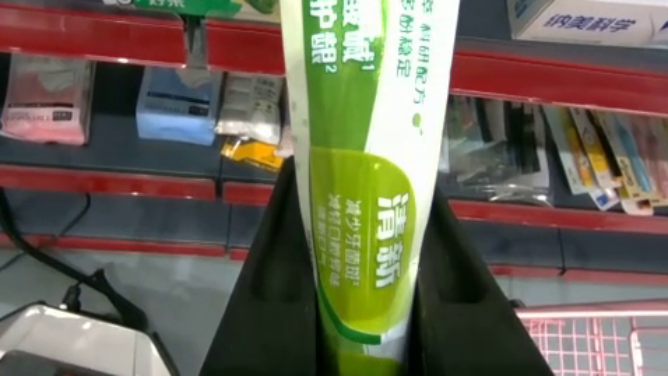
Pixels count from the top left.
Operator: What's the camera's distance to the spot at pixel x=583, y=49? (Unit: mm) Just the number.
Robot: 376
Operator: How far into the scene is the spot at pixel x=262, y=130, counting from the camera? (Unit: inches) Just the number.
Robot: 28.0
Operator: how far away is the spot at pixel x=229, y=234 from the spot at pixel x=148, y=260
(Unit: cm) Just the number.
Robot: 23.0
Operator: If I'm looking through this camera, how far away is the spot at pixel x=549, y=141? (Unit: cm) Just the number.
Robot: 82.4
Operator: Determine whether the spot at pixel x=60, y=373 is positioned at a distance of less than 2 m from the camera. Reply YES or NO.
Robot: YES
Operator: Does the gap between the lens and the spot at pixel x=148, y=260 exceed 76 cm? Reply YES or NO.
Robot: YES
